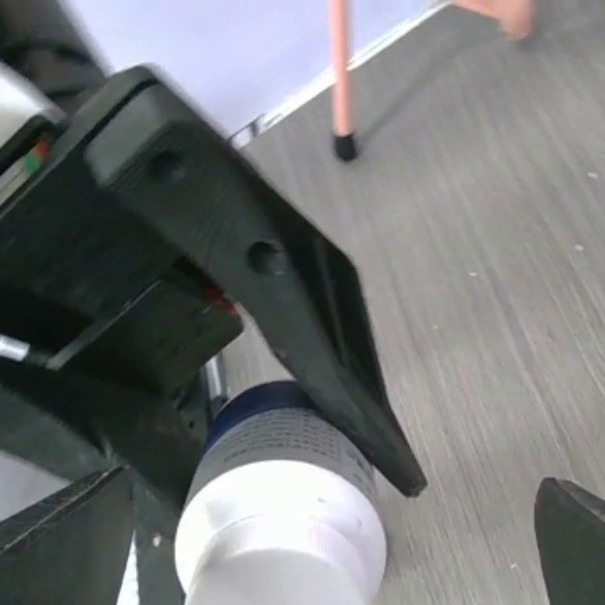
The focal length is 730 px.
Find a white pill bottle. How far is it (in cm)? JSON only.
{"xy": [282, 546], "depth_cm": 14.7}
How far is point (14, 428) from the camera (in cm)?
18.7
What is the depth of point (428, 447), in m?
0.480
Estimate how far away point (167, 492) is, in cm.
20.4
